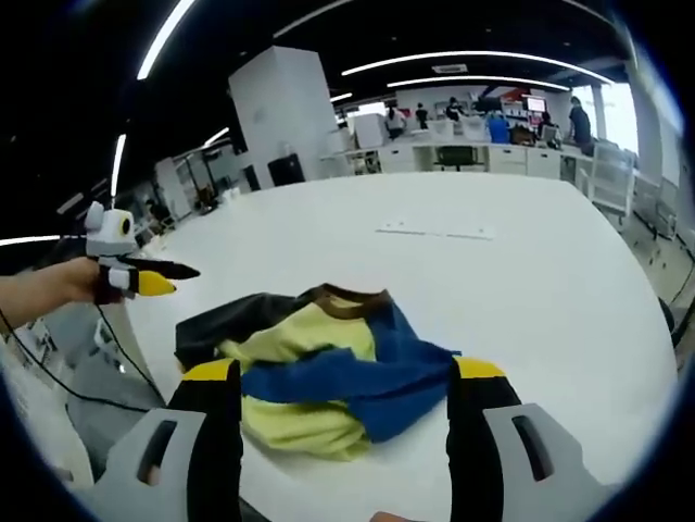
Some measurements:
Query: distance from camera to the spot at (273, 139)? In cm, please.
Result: The spot at (273, 139) sits about 278.3 cm away.
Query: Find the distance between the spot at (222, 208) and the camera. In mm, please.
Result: The spot at (222, 208) sits about 1477 mm away.
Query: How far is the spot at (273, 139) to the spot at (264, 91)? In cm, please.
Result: Best guess: 75.5 cm.
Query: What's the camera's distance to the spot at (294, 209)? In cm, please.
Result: It's 90.2 cm away.
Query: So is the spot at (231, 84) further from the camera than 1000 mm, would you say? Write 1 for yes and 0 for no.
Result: 1
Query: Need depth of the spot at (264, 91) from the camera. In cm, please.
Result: The spot at (264, 91) sits about 240.3 cm away.
